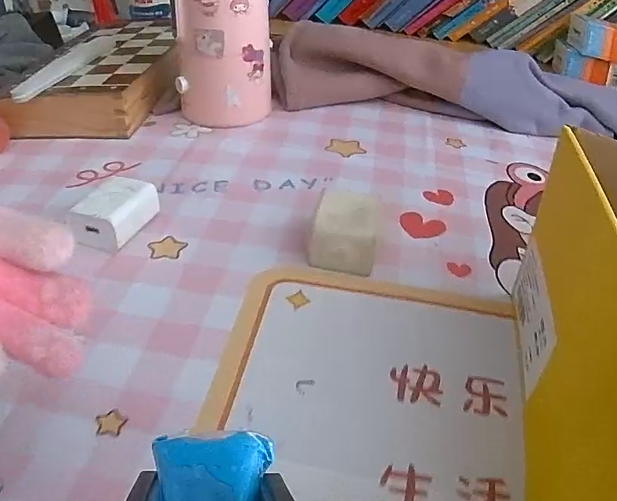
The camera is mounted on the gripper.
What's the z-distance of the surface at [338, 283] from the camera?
It's roughly 345 millimeters from the lens.

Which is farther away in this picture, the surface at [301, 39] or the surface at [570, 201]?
I think the surface at [301, 39].

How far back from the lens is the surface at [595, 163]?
I'd estimate 287 millimeters.

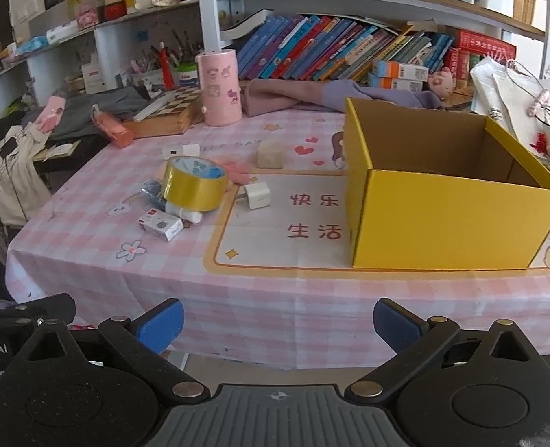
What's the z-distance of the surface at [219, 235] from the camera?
It's roughly 348 millimeters from the lens.

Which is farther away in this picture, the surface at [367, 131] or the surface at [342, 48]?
I think the surface at [342, 48].

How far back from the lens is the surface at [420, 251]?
I'd estimate 274 millimeters.

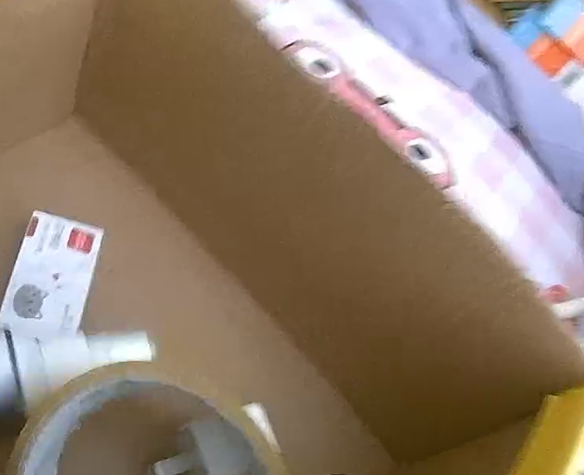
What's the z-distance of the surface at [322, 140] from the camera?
It's roughly 190 millimeters from the lens.

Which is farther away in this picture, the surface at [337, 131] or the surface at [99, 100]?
I think the surface at [99, 100].

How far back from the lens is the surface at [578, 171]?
I'd estimate 438 millimeters.

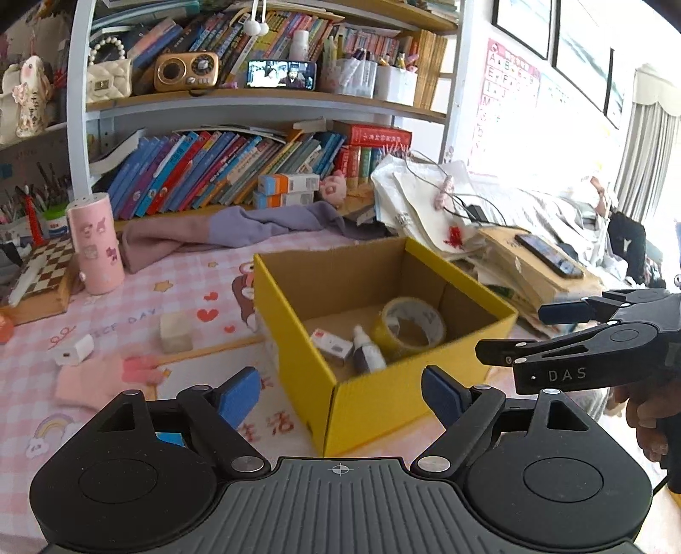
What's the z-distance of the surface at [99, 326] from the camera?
It's roughly 368 millimeters from the lens.

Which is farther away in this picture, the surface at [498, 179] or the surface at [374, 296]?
I think the surface at [498, 179].

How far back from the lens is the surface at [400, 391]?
I'd estimate 261 millimeters.

